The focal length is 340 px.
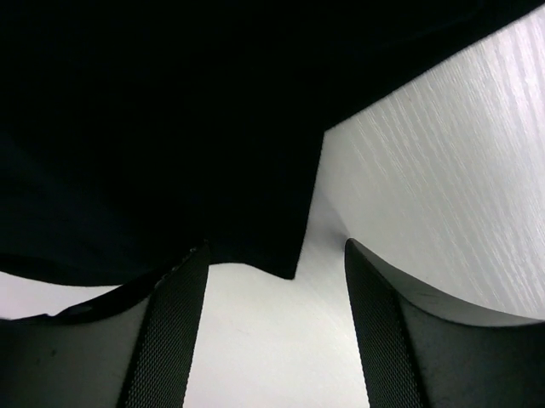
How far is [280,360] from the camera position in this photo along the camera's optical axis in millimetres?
204

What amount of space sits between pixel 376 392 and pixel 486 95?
10.6cm

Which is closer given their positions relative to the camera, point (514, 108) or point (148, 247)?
point (514, 108)

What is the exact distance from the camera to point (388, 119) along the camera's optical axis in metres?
0.122

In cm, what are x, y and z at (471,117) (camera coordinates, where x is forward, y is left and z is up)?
(11.8, -6.9, 3.1)

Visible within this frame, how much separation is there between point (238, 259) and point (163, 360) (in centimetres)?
7.2

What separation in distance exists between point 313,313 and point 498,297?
9.0 centimetres

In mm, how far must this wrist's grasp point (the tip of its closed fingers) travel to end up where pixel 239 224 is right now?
18

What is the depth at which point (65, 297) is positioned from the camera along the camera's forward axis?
194 millimetres

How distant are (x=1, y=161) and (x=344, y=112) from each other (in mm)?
138

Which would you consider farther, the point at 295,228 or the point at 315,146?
the point at 295,228

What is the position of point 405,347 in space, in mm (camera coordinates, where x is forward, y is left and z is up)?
(82, -32, -35)

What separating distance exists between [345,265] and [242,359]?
10.2cm

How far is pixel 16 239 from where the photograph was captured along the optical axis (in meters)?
0.159

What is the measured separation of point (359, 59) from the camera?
110mm

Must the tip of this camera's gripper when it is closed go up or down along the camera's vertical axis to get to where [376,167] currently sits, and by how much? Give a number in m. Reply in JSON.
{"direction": "up", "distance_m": 0.033}

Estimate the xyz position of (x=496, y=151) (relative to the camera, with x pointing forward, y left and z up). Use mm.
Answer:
(123, -81, 20)

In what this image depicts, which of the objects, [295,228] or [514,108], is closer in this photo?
[514,108]

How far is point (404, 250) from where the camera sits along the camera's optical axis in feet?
0.494

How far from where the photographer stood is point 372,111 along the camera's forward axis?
121mm

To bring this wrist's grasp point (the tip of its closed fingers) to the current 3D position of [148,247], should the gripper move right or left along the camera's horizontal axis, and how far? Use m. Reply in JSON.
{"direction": "left", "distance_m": 0.059}

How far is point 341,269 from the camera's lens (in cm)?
16.1

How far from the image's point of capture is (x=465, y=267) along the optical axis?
15.1 centimetres

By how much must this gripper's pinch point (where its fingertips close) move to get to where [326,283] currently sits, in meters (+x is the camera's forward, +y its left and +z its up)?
(0.017, -0.026, -0.020)

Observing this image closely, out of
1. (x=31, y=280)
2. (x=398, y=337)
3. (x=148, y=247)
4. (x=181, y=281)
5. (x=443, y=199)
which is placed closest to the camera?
(x=398, y=337)

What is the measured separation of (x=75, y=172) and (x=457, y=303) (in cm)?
14.6

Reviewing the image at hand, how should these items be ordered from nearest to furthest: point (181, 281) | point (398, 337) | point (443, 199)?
point (398, 337) < point (181, 281) < point (443, 199)
